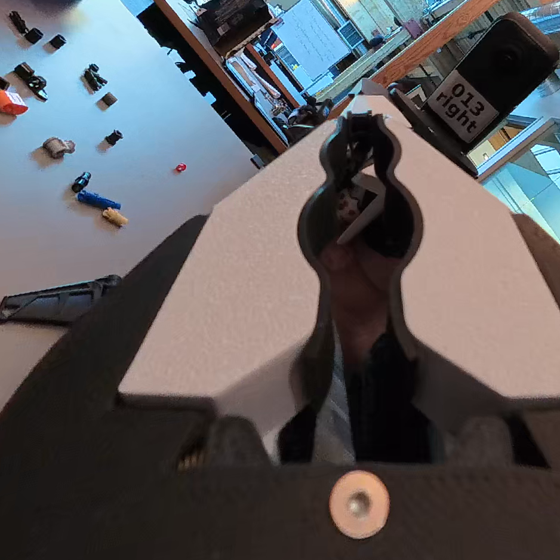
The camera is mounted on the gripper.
Operator: is pixel (6, 329) nearer to camera compared to pixel (534, 57)
Yes or no?
Robot: yes
Operator: Give the depth of pixel (58, 396) relative to the camera.
Robot: around 7 centimeters
Operator: What depth does the camera see pixel (275, 222) at?
Robot: around 9 centimeters
Operator: camera distance: pixel (262, 68) less than pixel (102, 34)? Yes or no?
Robot: no
Operator: Please tell me the depth of pixel (2, 5) as seen from the camera.
Robot: around 32 centimeters
Operator: In three-dimensional space, how far apart are pixel (275, 222) and pixel (262, 68)?
Robot: around 282 centimeters
